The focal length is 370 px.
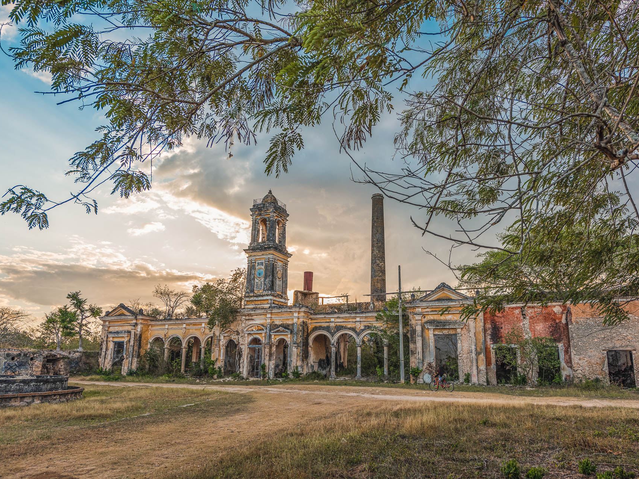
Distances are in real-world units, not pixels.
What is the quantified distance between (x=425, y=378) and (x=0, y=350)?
23.5 metres

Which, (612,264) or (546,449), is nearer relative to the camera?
(612,264)

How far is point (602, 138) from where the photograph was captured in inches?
94.7

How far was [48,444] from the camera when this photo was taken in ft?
23.9

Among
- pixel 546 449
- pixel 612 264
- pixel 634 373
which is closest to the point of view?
pixel 612 264

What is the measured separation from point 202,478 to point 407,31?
5.70 metres

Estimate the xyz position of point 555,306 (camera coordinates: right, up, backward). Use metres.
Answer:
(11.97, -3.40, -18.66)

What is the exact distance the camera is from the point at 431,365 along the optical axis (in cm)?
2048

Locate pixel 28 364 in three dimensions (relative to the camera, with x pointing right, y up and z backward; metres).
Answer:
(-16.79, -7.24, -22.19)

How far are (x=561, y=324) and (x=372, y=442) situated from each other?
16.6m

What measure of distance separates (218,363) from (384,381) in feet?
39.4

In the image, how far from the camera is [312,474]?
16.0 feet

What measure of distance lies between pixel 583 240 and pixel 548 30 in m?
2.27

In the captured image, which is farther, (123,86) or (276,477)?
(276,477)

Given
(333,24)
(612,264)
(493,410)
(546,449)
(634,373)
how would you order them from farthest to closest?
(634,373) > (493,410) > (546,449) > (612,264) > (333,24)

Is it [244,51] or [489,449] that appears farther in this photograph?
[489,449]

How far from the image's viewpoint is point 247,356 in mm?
25354

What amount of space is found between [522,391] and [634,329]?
6.30 metres

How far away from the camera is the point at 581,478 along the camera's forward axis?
14.4 feet

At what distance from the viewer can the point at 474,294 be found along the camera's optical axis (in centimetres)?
1870

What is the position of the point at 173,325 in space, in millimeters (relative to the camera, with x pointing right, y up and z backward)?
(-11330, -6727, -29532)

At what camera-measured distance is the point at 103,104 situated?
313 centimetres

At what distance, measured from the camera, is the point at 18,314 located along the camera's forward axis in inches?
1371
